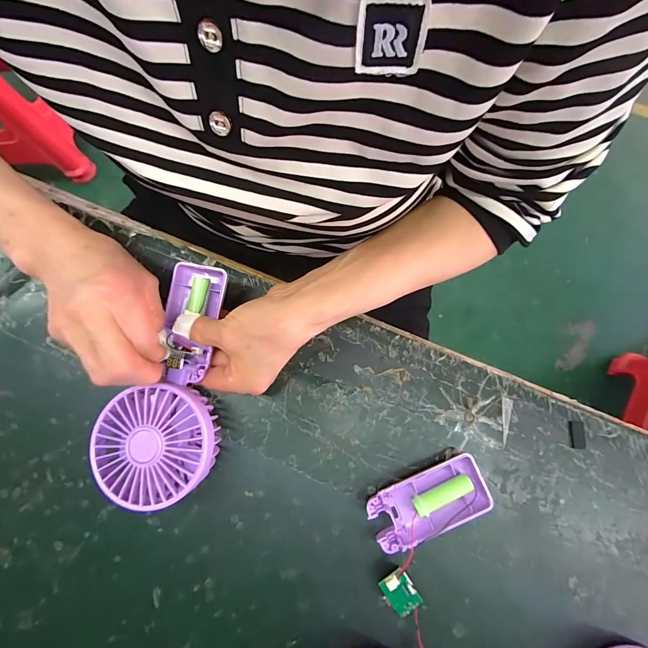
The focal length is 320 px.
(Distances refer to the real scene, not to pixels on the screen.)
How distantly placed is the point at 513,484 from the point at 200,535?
25.7cm

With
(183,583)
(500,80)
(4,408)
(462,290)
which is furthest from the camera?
(462,290)

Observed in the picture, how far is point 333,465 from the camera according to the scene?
0.27 m

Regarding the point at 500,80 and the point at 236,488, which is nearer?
the point at 500,80

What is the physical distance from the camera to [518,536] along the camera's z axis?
259mm

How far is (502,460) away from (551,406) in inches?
2.52

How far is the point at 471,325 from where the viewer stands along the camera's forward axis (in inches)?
44.54

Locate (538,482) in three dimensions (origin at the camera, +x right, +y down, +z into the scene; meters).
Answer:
(0.178, 0.131, 0.268)

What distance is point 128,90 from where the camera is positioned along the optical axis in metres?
0.19

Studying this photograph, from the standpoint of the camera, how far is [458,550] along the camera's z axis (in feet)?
0.85

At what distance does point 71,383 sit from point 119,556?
148 mm

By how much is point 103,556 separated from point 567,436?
0.39 meters

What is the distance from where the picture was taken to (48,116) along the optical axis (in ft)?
3.34

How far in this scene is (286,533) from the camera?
0.856 ft

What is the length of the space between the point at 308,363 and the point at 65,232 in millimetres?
202

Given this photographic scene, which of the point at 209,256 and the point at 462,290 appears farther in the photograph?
the point at 462,290

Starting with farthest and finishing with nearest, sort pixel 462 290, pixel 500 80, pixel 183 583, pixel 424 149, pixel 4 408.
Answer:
pixel 462 290
pixel 4 408
pixel 183 583
pixel 424 149
pixel 500 80

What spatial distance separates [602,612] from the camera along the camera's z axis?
24.7 cm

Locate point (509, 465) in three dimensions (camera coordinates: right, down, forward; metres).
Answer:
(0.155, 0.118, 0.271)

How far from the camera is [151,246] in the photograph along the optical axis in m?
0.31

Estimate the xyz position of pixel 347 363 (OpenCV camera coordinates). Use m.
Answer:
(0.021, 0.035, 0.286)

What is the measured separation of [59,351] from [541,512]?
43.3cm

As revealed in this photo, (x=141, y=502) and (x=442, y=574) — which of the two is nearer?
(x=141, y=502)
